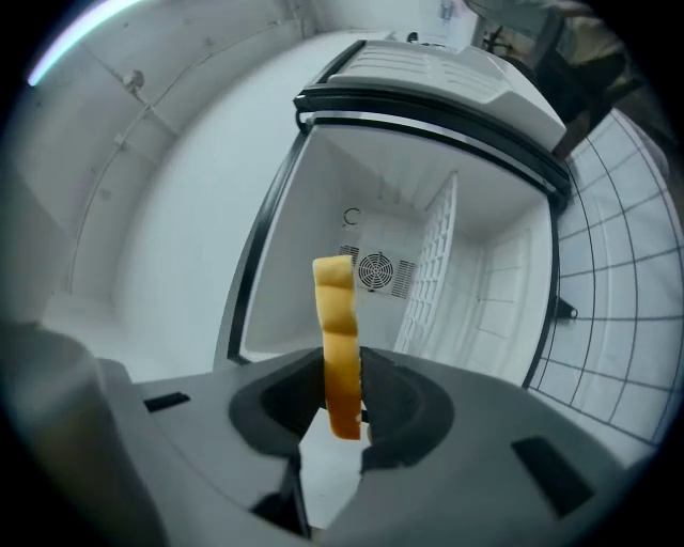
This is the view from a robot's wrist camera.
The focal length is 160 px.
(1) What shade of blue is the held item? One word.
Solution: Yellow
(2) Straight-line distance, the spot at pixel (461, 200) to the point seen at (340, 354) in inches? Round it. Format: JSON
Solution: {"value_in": 13}
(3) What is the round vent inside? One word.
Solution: Box
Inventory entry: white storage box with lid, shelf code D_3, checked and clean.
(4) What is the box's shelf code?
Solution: The box's shelf code is D_3.
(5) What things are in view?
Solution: Yellow strip, grey gripper, open white box, white tiles
